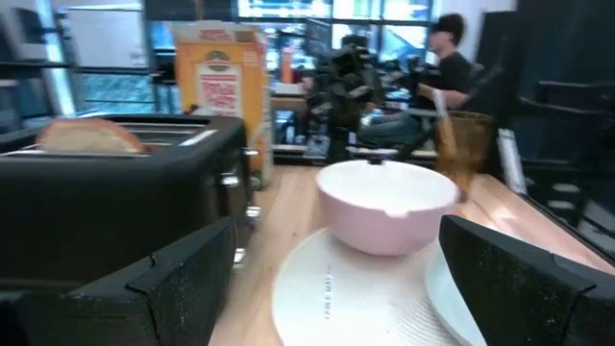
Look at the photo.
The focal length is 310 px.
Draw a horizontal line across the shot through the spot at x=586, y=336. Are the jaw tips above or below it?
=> The jaw tips appear above the spot at x=586, y=336 in the shot.
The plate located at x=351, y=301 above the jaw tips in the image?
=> No.
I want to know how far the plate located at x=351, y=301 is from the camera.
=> Somewhere near 0.331 m.
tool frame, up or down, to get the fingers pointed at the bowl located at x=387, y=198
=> Move the gripper down.
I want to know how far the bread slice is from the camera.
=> Somewhere near 0.305 m.
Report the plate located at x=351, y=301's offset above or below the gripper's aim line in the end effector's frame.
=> It's 0.183 m down in the gripper's frame.
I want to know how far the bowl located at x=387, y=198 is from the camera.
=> Somewhere near 0.477 m.
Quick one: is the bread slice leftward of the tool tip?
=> yes
